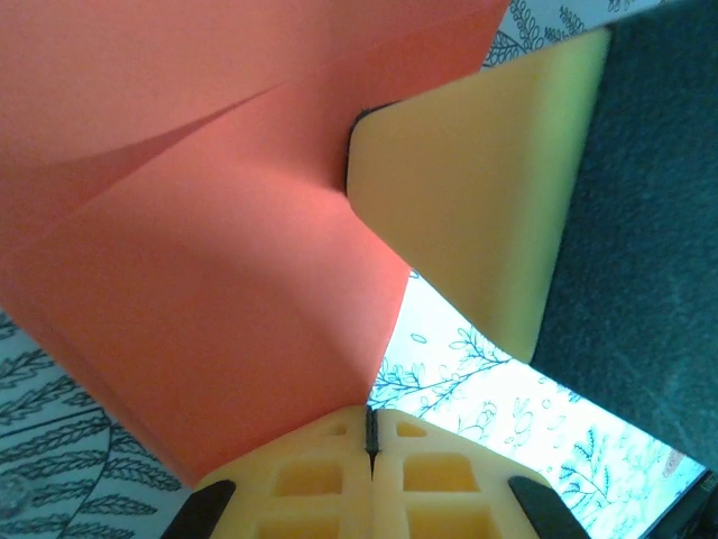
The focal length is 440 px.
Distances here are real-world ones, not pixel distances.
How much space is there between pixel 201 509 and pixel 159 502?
0.071ft

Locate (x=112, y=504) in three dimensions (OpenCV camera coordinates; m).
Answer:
(-0.039, 0.037, 0.068)

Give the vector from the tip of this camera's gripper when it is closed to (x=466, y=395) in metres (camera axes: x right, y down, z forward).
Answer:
(0.026, -0.001, 0.023)

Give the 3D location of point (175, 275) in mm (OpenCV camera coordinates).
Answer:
(-27, 1, 63)

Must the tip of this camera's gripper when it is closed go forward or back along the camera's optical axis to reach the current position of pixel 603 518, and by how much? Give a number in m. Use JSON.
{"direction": "forward", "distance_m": 0.125}

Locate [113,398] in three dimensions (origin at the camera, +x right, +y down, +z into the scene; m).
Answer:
(-0.036, 0.019, 0.063)

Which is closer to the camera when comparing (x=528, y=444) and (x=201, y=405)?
(x=201, y=405)

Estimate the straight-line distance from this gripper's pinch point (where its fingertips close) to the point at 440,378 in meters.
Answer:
0.024

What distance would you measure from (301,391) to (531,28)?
89 mm

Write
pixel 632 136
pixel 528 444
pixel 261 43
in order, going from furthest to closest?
pixel 528 444, pixel 261 43, pixel 632 136

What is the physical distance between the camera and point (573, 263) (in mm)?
46

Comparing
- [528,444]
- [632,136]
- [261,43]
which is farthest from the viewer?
[528,444]

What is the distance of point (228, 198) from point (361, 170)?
0.069ft

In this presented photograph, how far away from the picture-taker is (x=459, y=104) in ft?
0.167

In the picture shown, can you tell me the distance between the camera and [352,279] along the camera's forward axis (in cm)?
8.2

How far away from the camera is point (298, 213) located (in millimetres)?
72

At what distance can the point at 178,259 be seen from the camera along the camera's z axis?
6.3 centimetres

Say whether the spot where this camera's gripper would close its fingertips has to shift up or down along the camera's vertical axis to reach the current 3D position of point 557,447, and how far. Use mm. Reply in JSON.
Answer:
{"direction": "down", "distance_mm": 31}

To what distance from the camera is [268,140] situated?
2.60 inches

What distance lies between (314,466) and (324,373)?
0.018m

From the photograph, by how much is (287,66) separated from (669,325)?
59 mm

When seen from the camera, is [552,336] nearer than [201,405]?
Yes

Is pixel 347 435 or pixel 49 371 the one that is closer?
pixel 49 371

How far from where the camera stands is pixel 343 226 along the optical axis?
7.8 cm

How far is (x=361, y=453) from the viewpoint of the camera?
7.1 centimetres

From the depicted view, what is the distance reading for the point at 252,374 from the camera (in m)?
0.075
